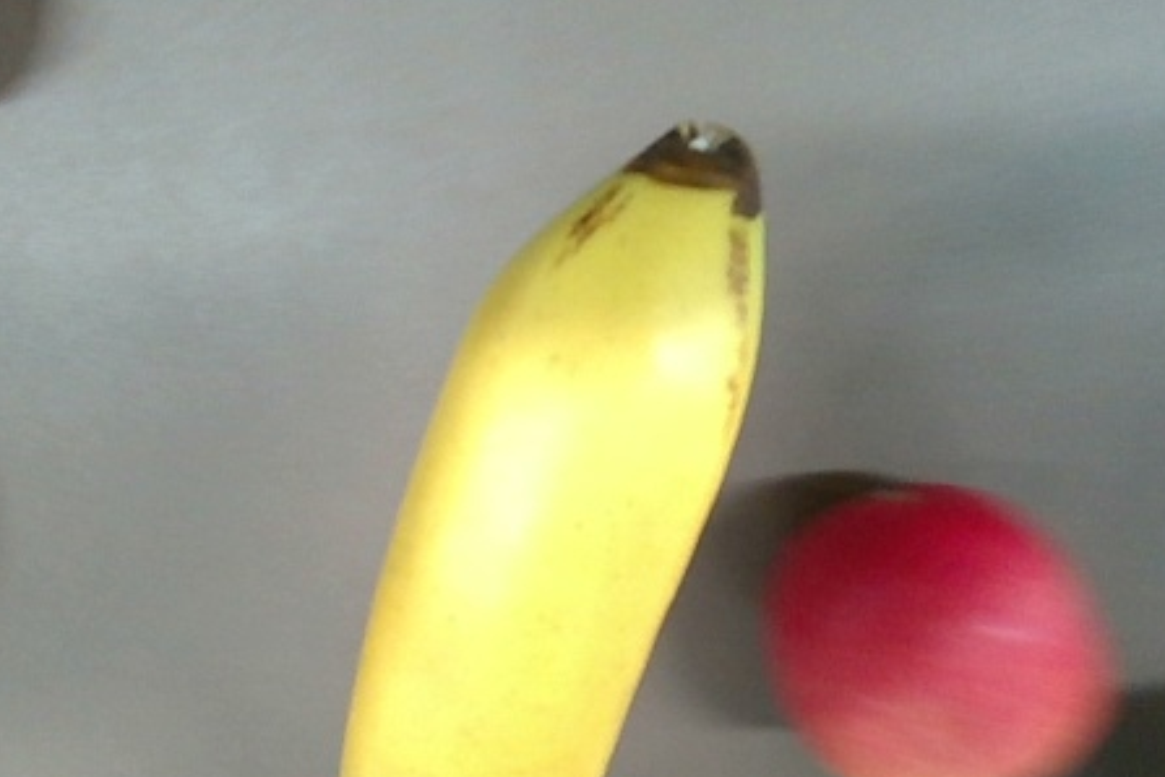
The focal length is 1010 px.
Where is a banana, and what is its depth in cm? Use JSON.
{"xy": [590, 408], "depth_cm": 11.1}
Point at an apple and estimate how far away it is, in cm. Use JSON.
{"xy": [936, 634], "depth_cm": 21.9}
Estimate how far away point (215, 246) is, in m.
0.267
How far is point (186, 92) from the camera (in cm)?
25.5
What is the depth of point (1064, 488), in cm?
27.2
